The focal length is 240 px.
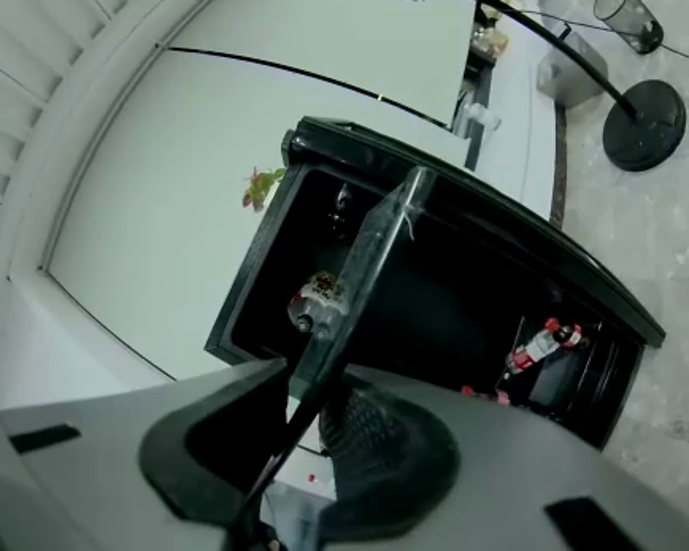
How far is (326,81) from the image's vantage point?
1025 millimetres

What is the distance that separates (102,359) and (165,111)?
137.7 centimetres

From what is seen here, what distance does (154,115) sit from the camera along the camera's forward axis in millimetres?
932

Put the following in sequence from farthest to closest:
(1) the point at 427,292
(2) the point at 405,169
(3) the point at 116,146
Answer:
1. (3) the point at 116,146
2. (1) the point at 427,292
3. (2) the point at 405,169

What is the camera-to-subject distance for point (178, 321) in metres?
0.966

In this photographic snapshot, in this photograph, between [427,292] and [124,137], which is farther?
[124,137]

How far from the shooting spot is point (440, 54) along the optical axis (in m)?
1.098

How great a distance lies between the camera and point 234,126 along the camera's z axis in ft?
3.206

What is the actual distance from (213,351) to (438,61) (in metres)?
1.791

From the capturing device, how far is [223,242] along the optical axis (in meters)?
0.976

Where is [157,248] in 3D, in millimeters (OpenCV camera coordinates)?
(-902, -114, 947)

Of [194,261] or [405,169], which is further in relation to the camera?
[194,261]

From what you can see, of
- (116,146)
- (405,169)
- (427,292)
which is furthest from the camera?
(116,146)

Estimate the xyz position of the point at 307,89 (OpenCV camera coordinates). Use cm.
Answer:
(-16.9, -96.3, 101.6)

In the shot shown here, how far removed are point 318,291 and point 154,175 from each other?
3.835ft

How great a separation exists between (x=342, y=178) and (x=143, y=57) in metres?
1.922

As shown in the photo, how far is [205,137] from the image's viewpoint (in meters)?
0.962

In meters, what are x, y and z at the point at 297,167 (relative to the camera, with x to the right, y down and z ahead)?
(-0.073, -0.174, 0.355)

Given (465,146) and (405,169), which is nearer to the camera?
(405,169)

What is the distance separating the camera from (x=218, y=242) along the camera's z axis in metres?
0.974

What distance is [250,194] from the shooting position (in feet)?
1.728

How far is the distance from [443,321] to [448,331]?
34mm

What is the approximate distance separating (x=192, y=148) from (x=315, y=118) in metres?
1.060
